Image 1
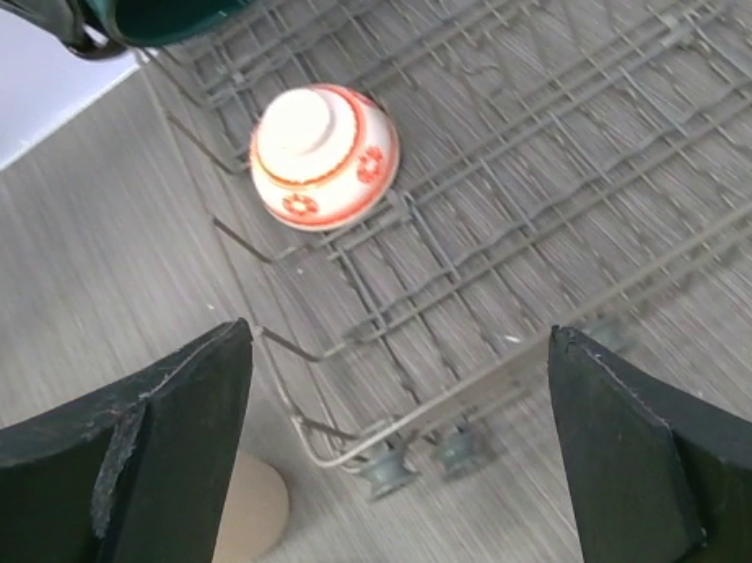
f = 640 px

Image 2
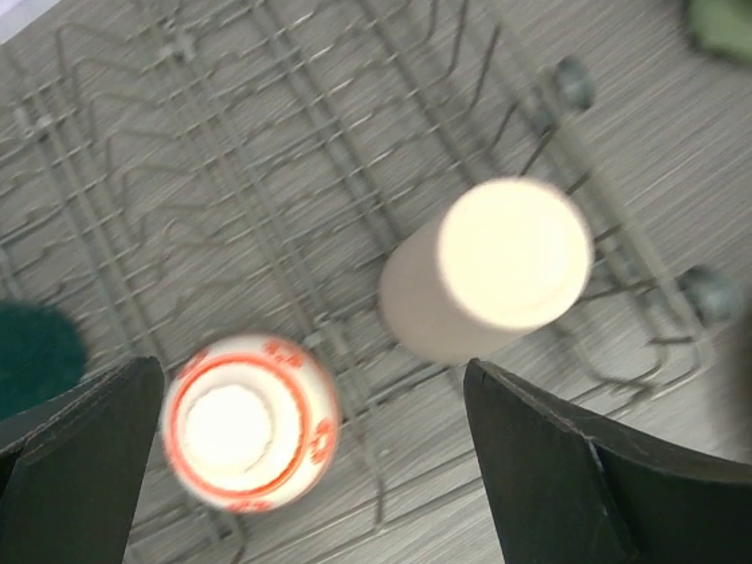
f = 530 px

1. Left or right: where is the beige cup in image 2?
right
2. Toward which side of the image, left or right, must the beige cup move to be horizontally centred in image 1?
right
